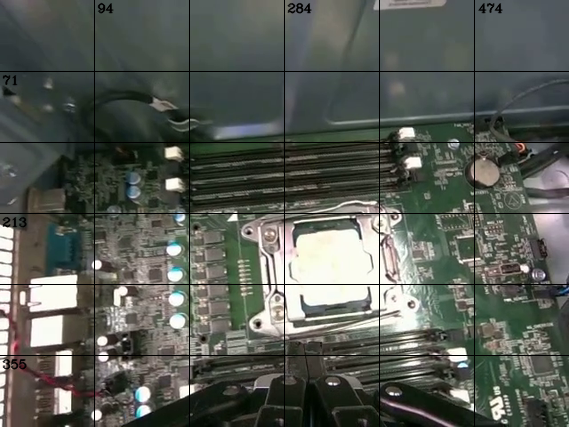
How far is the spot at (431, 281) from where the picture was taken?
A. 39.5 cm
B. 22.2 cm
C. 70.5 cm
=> B
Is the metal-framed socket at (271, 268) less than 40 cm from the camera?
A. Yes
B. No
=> A
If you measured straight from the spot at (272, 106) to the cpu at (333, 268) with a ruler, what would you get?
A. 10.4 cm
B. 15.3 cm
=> A
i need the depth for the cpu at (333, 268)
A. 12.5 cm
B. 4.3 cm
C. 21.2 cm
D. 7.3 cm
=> C
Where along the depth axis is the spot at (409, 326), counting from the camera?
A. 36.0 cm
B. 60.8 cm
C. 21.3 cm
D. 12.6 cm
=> C
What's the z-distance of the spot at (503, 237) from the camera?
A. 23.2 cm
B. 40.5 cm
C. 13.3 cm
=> A
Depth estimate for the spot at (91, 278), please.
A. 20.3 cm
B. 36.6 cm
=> A
